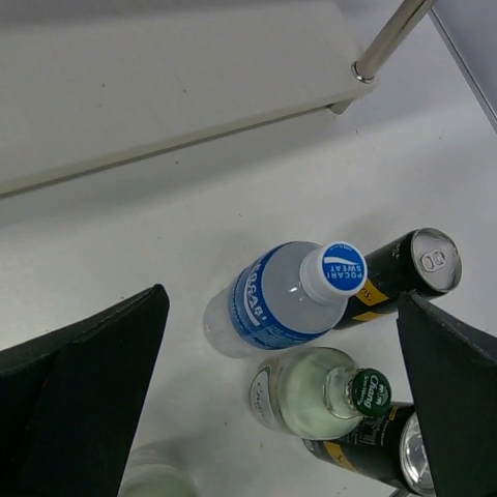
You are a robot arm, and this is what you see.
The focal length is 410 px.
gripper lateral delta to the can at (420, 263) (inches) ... right 3.9
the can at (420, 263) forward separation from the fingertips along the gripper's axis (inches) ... 4.2
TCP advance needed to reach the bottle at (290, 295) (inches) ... 1.8
